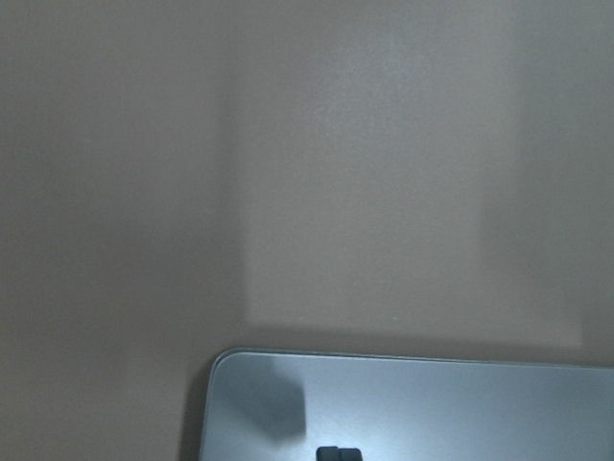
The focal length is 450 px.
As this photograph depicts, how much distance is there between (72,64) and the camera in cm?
16.7

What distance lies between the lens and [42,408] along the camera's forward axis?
0.161 metres

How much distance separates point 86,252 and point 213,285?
49mm

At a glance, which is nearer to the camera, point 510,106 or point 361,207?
point 361,207

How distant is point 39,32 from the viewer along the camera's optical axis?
16.4 cm

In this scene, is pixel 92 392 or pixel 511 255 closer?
pixel 92 392

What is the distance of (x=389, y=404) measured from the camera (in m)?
0.193

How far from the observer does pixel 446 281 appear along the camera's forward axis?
214 mm

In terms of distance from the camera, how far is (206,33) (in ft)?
0.601

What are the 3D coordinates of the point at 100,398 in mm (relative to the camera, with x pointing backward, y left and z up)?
(-167, 77, -62)

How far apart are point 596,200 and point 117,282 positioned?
246 mm

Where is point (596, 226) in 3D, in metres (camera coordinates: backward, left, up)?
(-0.245, -0.159, 0.004)

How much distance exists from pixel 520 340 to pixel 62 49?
24.2 centimetres

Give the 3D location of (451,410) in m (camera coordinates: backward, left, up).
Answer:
(-0.203, -0.065, -0.081)

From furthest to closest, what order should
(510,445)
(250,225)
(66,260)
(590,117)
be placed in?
(590,117), (510,445), (250,225), (66,260)

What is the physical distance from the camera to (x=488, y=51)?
0.226 metres

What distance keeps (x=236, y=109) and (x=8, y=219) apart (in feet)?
0.310

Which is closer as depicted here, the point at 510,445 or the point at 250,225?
the point at 250,225

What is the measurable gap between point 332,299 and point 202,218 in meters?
0.065

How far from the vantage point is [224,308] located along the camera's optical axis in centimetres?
18.2

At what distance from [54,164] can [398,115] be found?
5.76 inches

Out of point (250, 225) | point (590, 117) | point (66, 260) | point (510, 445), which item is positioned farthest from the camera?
point (590, 117)

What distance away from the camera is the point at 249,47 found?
0.619 ft
